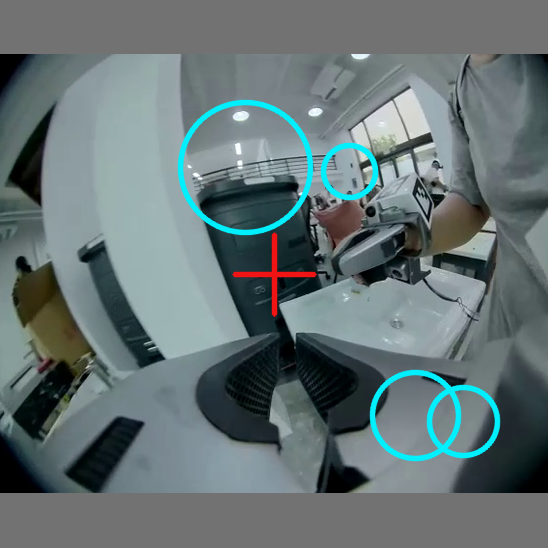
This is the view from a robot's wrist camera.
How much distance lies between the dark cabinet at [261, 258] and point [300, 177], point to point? About 6.65 m apart.
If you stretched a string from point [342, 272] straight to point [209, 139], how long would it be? Estimated: 7.41 m.
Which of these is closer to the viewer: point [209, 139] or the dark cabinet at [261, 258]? The dark cabinet at [261, 258] is closest.
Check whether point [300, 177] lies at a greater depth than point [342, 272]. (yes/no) Yes
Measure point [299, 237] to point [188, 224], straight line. It comes to 0.51 m.
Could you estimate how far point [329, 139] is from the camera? 5.00 m, roughly.
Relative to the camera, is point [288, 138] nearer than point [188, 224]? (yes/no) No
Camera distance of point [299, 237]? 0.71 m.
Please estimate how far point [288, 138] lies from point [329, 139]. approx 1.99 m
